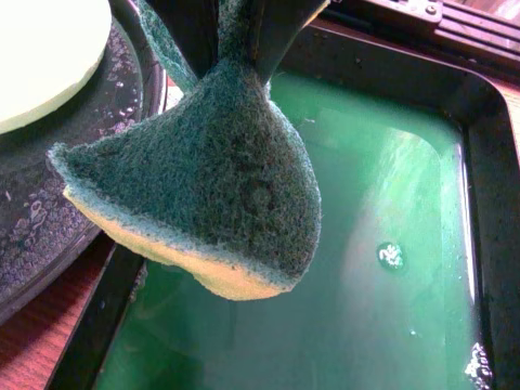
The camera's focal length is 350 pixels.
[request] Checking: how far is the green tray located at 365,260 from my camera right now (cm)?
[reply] I'd say 20.1 cm.
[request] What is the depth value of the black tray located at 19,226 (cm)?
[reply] It's about 17.1 cm away.
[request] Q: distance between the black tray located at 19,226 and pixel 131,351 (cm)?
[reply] That's roughly 8.7 cm.
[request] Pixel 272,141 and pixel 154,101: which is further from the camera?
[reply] It's pixel 154,101.
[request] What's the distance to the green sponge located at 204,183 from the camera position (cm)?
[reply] I'd say 7.3 cm.
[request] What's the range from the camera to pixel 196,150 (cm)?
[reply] Estimated at 7.5 cm.
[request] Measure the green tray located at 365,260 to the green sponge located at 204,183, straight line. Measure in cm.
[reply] Best guess: 15.1 cm.
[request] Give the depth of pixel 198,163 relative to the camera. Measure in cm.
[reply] Maybe 7.4 cm.
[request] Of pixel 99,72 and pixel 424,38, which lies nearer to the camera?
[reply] It's pixel 99,72.
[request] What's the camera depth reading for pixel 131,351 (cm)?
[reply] Close to 15.6 cm.
